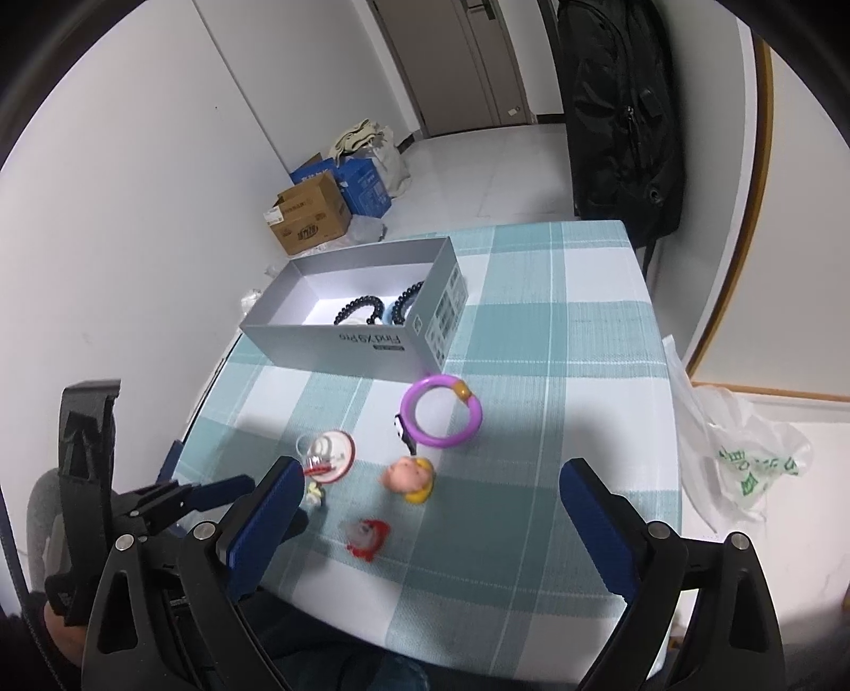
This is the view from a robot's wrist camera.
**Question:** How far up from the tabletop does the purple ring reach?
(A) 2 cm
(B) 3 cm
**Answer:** A

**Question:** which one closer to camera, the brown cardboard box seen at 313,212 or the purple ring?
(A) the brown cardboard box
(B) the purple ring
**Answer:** B

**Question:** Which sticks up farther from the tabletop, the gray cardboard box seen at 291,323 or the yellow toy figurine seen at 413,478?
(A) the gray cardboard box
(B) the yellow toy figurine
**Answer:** A

